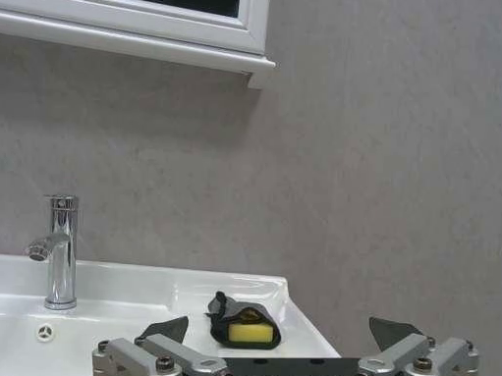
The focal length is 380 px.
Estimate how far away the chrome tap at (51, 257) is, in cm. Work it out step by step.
Physical size ≈ 19.1 cm
Edges: (51, 308), (53, 195)
Apparent size = sqrt((53 - 51)^2 + (308 - 195)^2) = 113 px
Distance = focal length * physical size / apparent size = 380 * 19.1 / 113 = 64.2 cm
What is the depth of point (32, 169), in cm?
68.8
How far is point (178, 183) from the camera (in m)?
0.731
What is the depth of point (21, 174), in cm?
68.6
